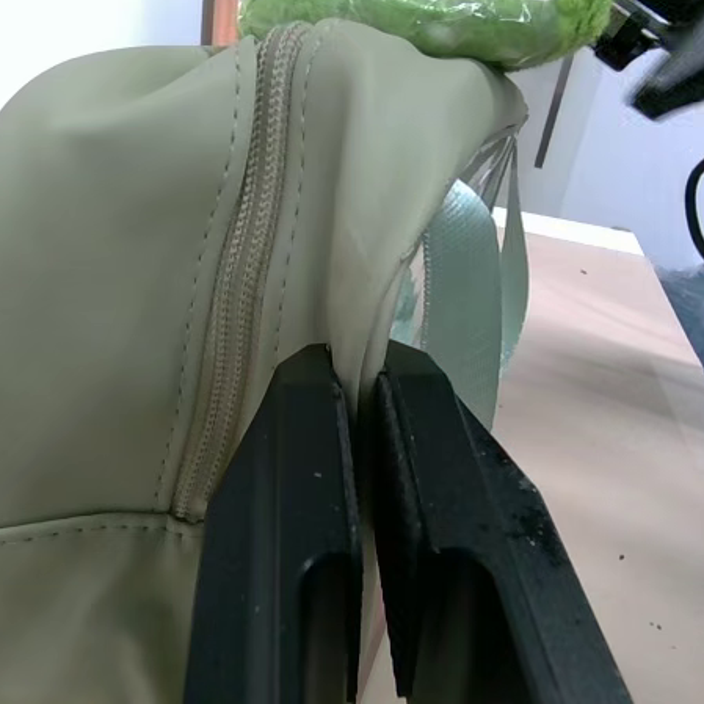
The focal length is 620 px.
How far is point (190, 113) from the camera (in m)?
0.097
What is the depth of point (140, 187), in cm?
10.0
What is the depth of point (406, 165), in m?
0.091
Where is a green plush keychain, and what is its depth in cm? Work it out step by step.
Pixel: (513, 22)
Opposite edges: (238, 20), (610, 9)
Apparent size = √((610 - 238)² + (20 - 9)²) = 372 px
Physical size ≈ 7.4 cm
Depth = focal length × physical size / apparent size = 620 × 7.4 / 372 = 12.3 cm
